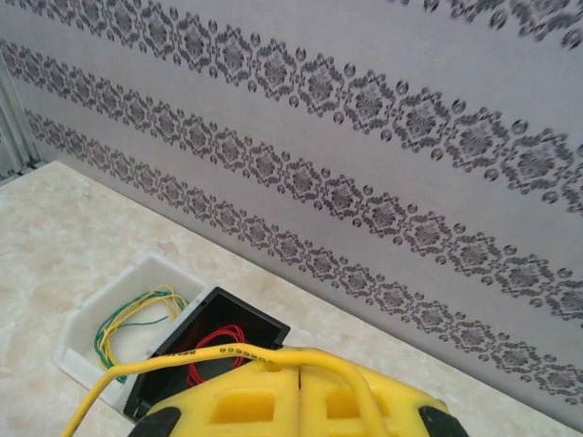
depth margin the spot at <201, 270> over the spot at <184, 58> ... 5 inches
the spot at <298, 275> depth beyond the spot at <201, 308> ... 5 inches
camera range to the spot at <573, 307> ... 17 inches
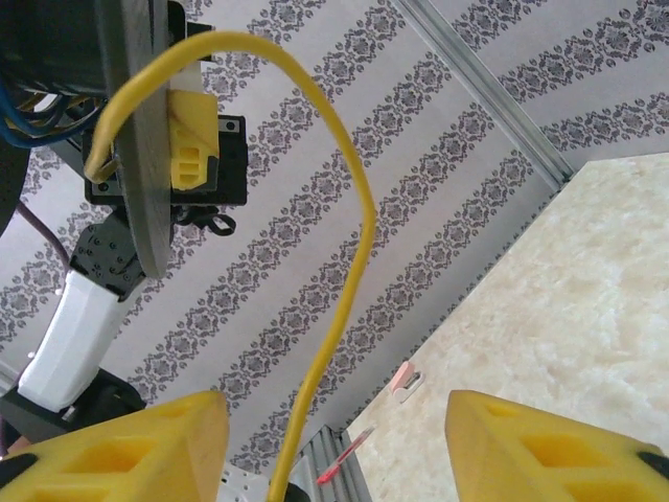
the red pen at <337, 466> depth beyond the spot at <115, 433> ... 26 inches
camera range to the spot at <47, 293> ... 29 inches
